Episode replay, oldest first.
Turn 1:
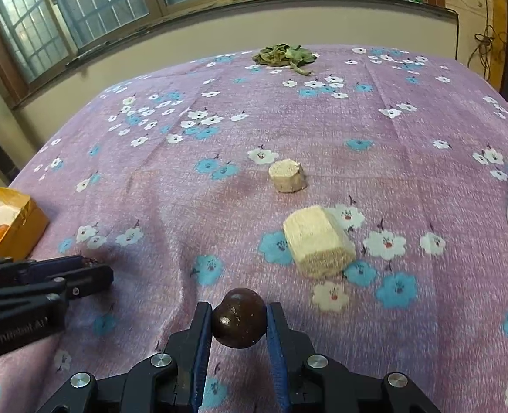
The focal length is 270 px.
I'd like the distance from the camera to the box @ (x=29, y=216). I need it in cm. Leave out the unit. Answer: 21.7
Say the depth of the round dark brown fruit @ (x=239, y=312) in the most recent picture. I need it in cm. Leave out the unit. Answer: 10.8
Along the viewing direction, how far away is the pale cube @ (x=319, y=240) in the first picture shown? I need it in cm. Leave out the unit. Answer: 13.4
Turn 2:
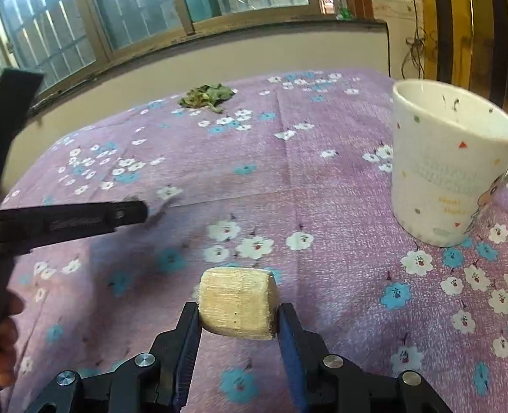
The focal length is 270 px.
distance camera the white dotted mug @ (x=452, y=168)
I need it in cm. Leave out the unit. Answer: 12.6
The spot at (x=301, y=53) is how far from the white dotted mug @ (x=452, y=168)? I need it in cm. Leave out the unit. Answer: 116.2
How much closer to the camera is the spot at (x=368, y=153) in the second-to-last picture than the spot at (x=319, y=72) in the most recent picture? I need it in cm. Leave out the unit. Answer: 31.9
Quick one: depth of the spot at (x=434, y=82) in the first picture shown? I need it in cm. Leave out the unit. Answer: 31.5
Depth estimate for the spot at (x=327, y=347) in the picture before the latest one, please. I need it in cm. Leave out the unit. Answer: 11.8
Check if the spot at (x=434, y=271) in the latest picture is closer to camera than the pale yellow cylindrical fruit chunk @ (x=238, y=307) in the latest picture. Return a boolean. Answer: false
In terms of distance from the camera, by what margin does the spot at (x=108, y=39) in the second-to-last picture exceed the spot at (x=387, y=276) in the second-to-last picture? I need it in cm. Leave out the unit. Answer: 100.8
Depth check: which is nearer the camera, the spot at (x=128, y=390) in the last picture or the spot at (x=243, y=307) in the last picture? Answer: spot at (x=128, y=390) in the last picture
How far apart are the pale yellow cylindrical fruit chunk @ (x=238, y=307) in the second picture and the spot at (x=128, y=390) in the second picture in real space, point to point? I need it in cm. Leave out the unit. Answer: 5.7
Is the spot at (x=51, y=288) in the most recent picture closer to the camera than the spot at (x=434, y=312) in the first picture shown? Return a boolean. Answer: false
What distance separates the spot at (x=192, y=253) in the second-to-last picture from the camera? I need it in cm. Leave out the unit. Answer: 17.2
